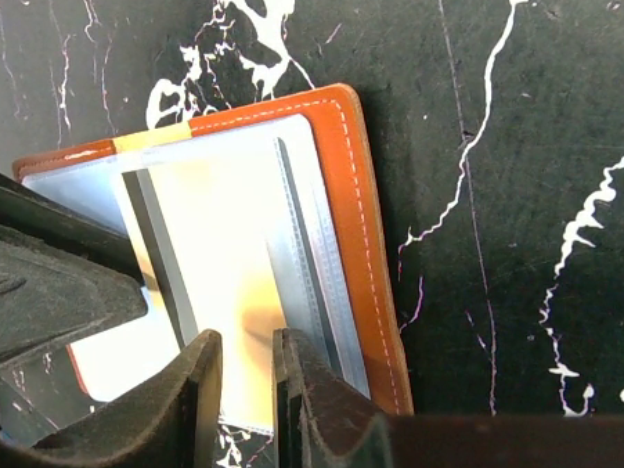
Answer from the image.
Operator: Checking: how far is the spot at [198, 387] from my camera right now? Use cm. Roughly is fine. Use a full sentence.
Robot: The z-distance from the camera to the spot at [198, 387] is 10 cm.
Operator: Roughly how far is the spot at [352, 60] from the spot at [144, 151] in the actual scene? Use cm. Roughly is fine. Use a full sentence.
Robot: Taking depth into account, the spot at [352, 60] and the spot at [144, 151] are 7 cm apart.
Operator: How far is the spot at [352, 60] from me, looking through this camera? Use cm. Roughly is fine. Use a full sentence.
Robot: In camera coordinates, the spot at [352, 60] has a depth of 13 cm.
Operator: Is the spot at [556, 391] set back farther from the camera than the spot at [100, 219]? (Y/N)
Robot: N.
